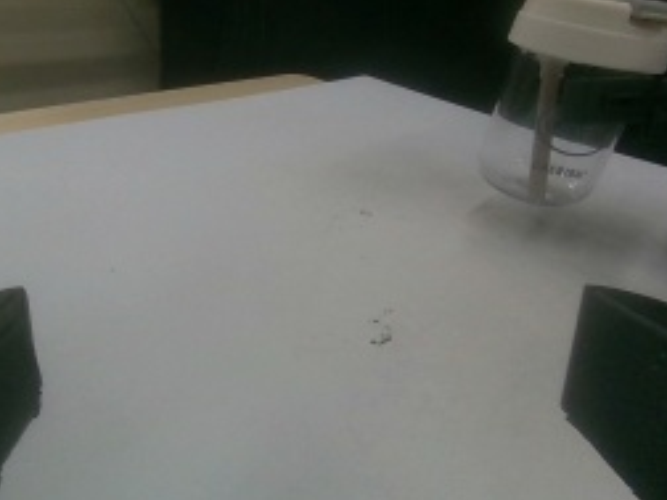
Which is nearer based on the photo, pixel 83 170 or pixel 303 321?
pixel 303 321

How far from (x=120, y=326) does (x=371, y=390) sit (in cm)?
10.8

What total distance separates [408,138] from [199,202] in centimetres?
24.1

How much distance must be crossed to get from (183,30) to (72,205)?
4.623ft

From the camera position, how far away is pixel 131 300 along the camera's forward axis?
0.250m

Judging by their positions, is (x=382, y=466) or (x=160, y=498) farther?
(x=382, y=466)

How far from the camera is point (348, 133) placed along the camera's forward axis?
1.674 feet

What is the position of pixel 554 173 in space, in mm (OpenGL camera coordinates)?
(126, 44, -359)

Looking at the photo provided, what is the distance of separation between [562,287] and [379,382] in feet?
0.502

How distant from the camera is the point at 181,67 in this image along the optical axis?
1.627m

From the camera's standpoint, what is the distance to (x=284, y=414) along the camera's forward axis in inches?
8.36

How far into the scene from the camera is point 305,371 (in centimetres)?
23.5

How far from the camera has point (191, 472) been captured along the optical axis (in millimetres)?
180

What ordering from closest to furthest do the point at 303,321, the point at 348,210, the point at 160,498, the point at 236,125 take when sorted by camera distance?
the point at 160,498 < the point at 303,321 < the point at 348,210 < the point at 236,125

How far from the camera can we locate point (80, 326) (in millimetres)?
228

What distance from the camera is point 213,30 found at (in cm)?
150.1

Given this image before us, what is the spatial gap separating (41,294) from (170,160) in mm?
177

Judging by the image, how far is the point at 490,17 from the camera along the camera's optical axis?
35.05 inches

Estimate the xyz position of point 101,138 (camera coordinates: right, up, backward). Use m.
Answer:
(-0.169, 0.082, -0.403)

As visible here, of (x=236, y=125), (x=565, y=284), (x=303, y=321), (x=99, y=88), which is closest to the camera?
(x=303, y=321)

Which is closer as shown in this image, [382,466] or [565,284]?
[382,466]

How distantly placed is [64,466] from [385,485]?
0.106 m

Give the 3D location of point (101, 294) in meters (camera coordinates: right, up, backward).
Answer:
(-0.106, -0.020, -0.250)
